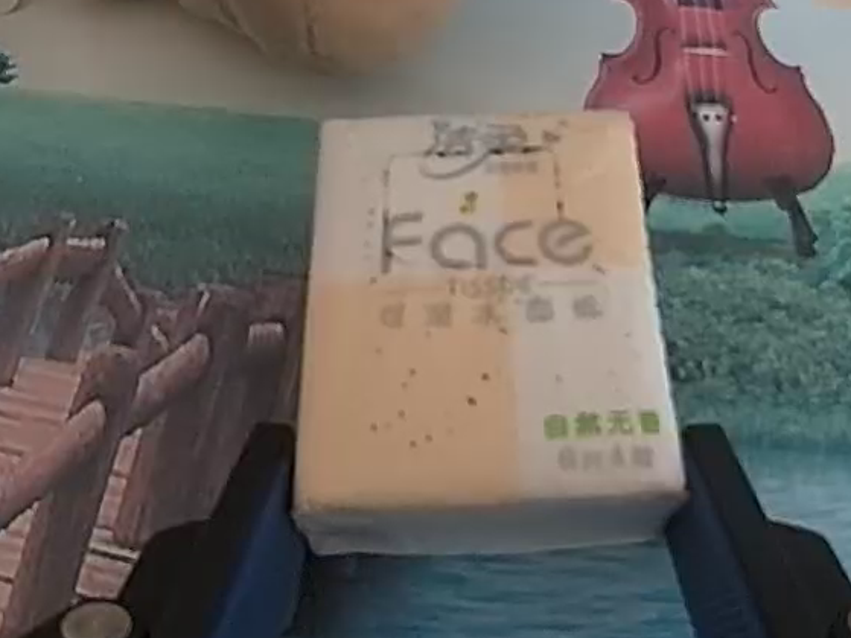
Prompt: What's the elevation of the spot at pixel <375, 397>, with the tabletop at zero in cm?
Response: It's 2.3 cm up.

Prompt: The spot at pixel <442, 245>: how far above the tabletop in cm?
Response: It's 2.3 cm up.

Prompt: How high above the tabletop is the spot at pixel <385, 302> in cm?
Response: It's 2.3 cm up.

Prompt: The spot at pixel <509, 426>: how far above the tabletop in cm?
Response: It's 2.3 cm up.

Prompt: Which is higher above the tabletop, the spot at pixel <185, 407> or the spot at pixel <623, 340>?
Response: The spot at pixel <623, 340> is higher.

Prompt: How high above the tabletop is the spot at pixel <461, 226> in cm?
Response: It's 2.3 cm up.

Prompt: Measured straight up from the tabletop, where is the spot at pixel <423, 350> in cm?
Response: It's 2.3 cm up.

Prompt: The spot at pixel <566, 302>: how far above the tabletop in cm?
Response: It's 2.3 cm up.

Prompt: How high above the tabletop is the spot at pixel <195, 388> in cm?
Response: Its height is 0.0 cm.

